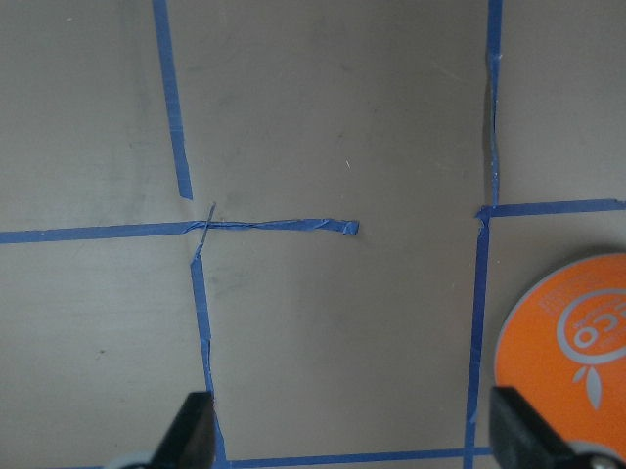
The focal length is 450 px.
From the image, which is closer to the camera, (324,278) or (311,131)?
(311,131)

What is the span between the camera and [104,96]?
33.7 centimetres

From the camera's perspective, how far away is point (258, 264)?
376mm

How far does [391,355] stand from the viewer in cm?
40.1

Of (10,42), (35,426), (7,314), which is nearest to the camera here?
(10,42)

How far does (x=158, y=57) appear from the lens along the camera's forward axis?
1.081 ft

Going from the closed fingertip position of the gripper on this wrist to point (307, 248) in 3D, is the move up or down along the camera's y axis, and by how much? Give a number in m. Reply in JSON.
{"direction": "up", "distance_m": 0.047}

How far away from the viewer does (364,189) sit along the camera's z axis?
35.9 centimetres

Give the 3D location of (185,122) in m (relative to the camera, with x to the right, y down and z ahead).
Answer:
(-0.097, -0.086, 0.343)

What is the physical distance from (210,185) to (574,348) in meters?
0.292

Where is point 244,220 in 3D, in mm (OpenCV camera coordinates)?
(-56, -13, 365)

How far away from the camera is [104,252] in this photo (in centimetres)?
37.1

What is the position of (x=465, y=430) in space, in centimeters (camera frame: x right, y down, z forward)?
(14.1, 18.2, 42.4)

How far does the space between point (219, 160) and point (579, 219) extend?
29.3 centimetres

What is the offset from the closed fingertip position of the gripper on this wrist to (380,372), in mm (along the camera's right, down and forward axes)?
(47, 65, 245)

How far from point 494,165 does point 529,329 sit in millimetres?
129

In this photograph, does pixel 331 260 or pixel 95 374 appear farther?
pixel 95 374

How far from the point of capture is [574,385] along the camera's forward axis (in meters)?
0.315

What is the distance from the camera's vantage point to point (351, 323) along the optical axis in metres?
0.392

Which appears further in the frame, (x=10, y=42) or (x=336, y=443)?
(x=336, y=443)

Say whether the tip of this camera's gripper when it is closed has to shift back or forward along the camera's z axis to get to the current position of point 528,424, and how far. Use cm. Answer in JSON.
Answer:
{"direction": "back", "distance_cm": 4.0}

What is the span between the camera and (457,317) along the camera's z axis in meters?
0.391

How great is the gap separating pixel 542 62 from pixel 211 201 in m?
0.271

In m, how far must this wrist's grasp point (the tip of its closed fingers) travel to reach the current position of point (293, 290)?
0.224

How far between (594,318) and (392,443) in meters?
0.214

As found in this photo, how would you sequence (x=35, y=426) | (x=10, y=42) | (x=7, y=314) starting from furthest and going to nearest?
(x=35, y=426) → (x=7, y=314) → (x=10, y=42)

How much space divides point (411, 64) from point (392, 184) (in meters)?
0.089
